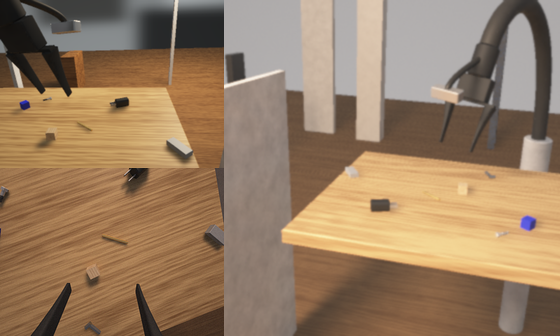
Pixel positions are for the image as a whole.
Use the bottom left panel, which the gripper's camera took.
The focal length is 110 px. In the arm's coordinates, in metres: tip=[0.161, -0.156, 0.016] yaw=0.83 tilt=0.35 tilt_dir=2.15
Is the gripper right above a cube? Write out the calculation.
Cube: pixel (93, 271)
Going straight down, the gripper lands at: (102, 262)
Offset right in the image ≈ -0.019 m
Offset up in the image ≈ -0.013 m
Image right, in the arm's axes = (cos(yaw), sin(yaw)) = (cos(0.83), sin(0.83)) = (0.675, 0.738)
Image up, in the arm's axes = (-sin(yaw), cos(yaw)) = (-0.738, 0.675)
Move = offset right × image right + offset up × image up = -0.019 × (0.675, 0.738) + (-0.013) × (-0.738, 0.675) = (-0.003, -0.023) m
New position = tip + move = (0.161, -0.156) + (-0.003, -0.023) = (0.158, -0.179) m
Distance to move = √((-0.003)² + (-0.023)²) = 0.023 m
Lined up (within 0.02 m)? 0.023 ≥ 0.02, so no
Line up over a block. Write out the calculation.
Block: pixel (216, 234)
Going straight down, the gripper lands at: (102, 262)
Offset right in the image ≈ 0.251 m
Offset up in the image ≈ 0.066 m
Image right, in the arm's axes = (cos(yaw), sin(yaw)) = (cos(0.83), sin(0.83)) = (0.675, 0.738)
Image up, in the arm's axes = (-sin(yaw), cos(yaw)) = (-0.738, 0.675)
Move = offset right × image right + offset up × image up = 0.251 × (0.675, 0.738) + 0.066 × (-0.738, 0.675) = (0.121, 0.230) m
New position = tip + move = (0.161, -0.156) + (0.121, 0.230) = (0.282, 0.074) m
Distance to move = √(0.121² + 0.230²) = 0.260 m
Lined up to begin with (within 0.02 m)? 0.260 ≥ 0.02, so no
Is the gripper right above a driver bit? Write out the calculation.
Driver bit: pixel (114, 238)
Going straight down, the gripper lands at: (102, 262)
Offset right in the image ≈ 0.026 m
Offset up in the image ≈ 0.052 m
Image right, in the arm's axes = (cos(yaw), sin(yaw)) = (cos(0.83), sin(0.83)) = (0.675, 0.738)
Image up, in the arm's axes = (-sin(yaw), cos(yaw)) = (-0.738, 0.675)
Move = offset right × image right + offset up × image up = 0.026 × (0.675, 0.738) + 0.052 × (-0.738, 0.675) = (-0.021, 0.054) m
New position = tip + move = (0.161, -0.156) + (-0.021, 0.054) = (0.140, -0.102) m
Distance to move = √((-0.021)² + 0.054²) = 0.058 m
Lined up (within 0.02 m)? 0.058 ≥ 0.02, so no
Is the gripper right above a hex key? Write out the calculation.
Hex key: pixel (92, 327)
Going straight down, the gripper lands at: (102, 262)
Offset right in the image ≈ -0.023 m
Offset up in the image ≈ -0.158 m
Image right, in the arm's axes = (cos(yaw), sin(yaw)) = (cos(0.83), sin(0.83)) = (0.675, 0.738)
Image up, in the arm's axes = (-sin(yaw), cos(yaw)) = (-0.738, 0.675)
Move = offset right × image right + offset up × image up = -0.023 × (0.675, 0.738) + (-0.158) × (-0.738, 0.675) = (0.101, -0.124) m
New position = tip + move = (0.161, -0.156) + (0.101, -0.124) = (0.262, -0.280) m
Distance to move = √(0.101² + (-0.124)²) = 0.160 m
Lined up (within 0.02 m)? 0.160 ≥ 0.02, so no
